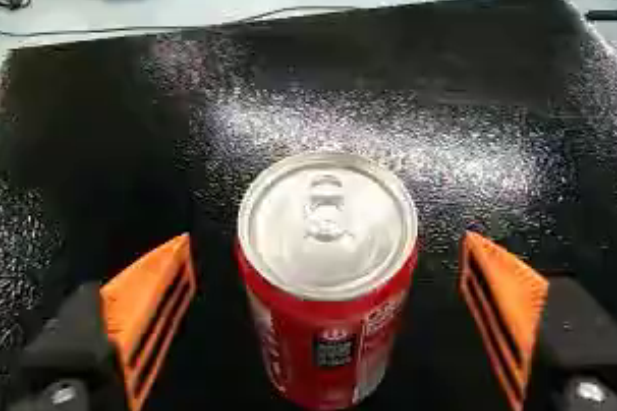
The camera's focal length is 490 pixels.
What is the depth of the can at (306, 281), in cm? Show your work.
Physical span ≈ 4.8 cm
Endpoints: (245, 281), (410, 281)
Apparent span = 410 - 245 = 165 px
Distance from the camera = focal length * physical span / apparent span = 490 * 4.8 / 165 = 14.3 cm
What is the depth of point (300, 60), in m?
0.38
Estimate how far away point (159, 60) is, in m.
0.38
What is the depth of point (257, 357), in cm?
22.5
